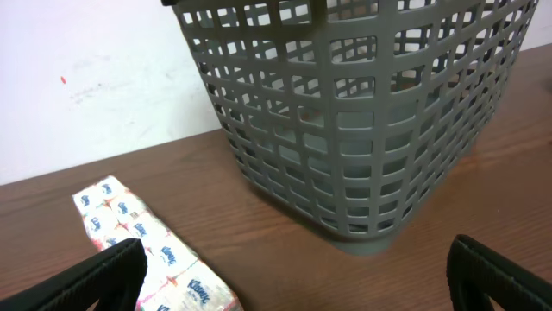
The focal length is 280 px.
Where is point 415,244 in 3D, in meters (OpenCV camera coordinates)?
(0.142, 0.092, 0.288)

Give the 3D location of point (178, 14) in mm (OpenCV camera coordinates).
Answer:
(-86, -122, 239)

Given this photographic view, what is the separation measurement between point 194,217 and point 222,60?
226 millimetres

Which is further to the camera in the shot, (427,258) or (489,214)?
(489,214)

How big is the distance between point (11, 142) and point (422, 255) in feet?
2.309

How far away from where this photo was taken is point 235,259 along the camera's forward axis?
1.012 ft

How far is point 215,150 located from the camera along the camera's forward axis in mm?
537

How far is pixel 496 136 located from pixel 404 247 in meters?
0.284

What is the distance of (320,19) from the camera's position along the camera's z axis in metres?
0.149

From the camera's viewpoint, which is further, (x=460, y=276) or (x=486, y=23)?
(x=486, y=23)

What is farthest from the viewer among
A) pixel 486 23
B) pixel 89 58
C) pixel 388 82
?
pixel 89 58

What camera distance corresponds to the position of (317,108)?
188 millimetres

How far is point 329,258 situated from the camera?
290 mm

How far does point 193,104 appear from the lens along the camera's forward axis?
58.5cm

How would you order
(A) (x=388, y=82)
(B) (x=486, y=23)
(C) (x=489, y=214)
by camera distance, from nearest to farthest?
1. (A) (x=388, y=82)
2. (B) (x=486, y=23)
3. (C) (x=489, y=214)

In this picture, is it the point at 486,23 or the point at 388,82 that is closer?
the point at 388,82

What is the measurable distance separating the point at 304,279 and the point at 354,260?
5.5 cm

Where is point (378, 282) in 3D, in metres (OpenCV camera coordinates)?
(0.093, 0.118, 0.260)

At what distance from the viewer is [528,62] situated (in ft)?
2.225

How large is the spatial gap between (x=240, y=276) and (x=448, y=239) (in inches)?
8.59

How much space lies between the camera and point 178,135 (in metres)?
0.604

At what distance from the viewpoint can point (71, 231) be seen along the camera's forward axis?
1.292 feet

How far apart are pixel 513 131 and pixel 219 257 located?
18.82 inches
